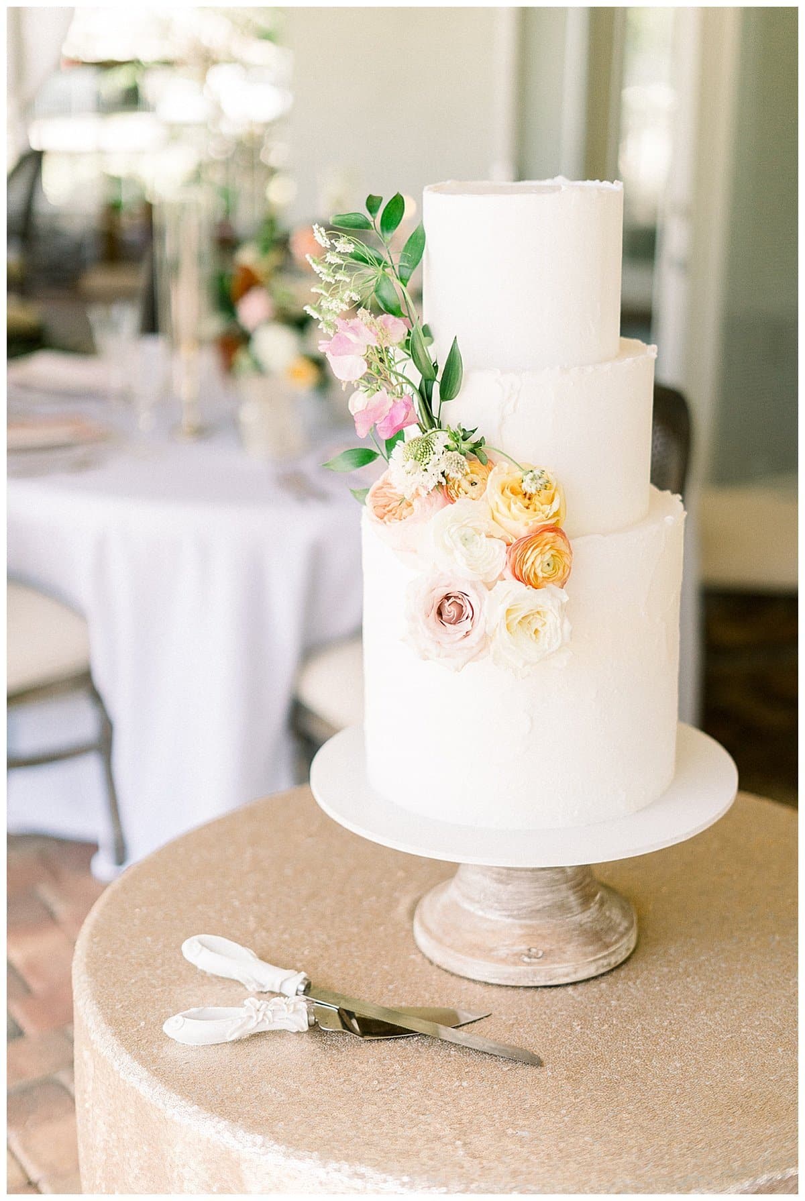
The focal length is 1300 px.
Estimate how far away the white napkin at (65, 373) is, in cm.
331.8
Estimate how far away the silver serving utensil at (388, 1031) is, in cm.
111.3
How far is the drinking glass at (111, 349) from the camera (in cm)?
280.5
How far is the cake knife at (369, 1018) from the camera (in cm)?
115.0
